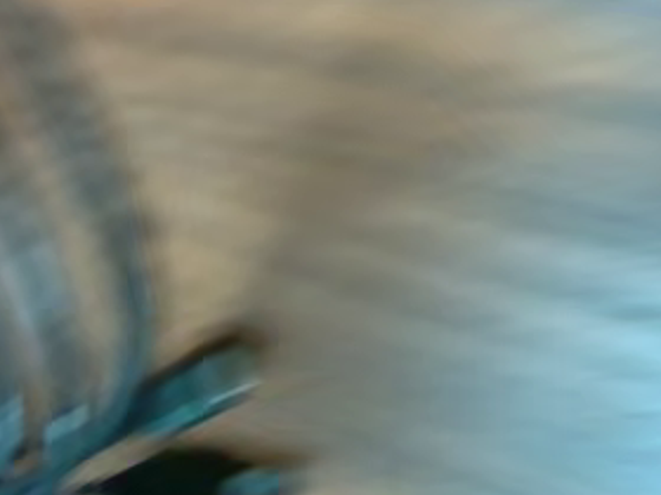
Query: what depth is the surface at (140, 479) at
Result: Roughly 170 mm from the viewpoint.
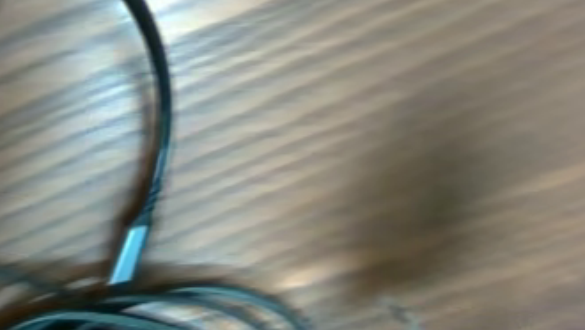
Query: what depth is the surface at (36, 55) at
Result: Roughly 165 mm from the viewpoint.
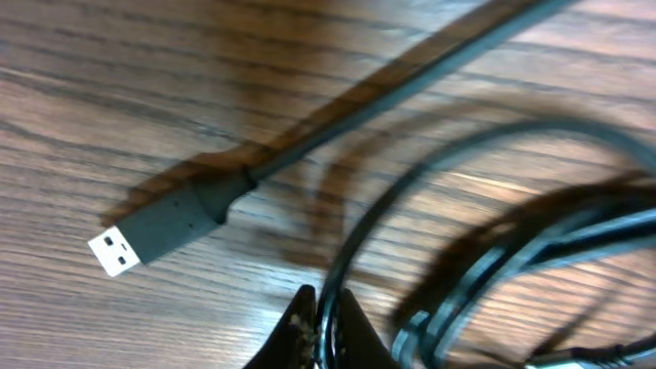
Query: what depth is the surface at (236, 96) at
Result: Roughly 71 mm from the viewpoint.
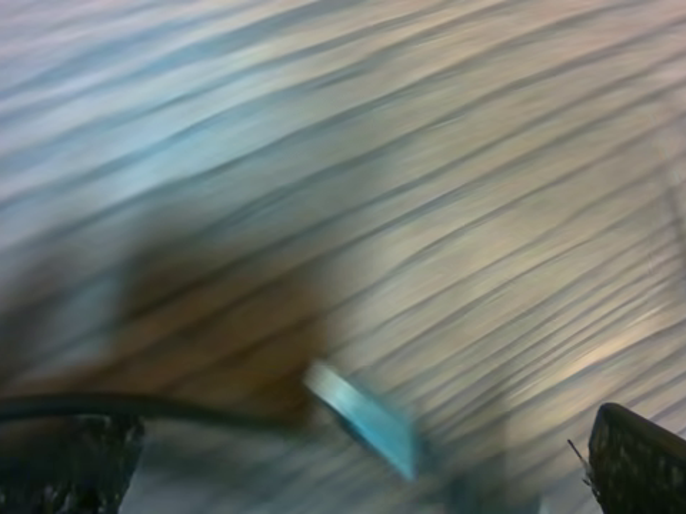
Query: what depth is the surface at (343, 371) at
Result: Roughly 116 mm from the viewpoint.
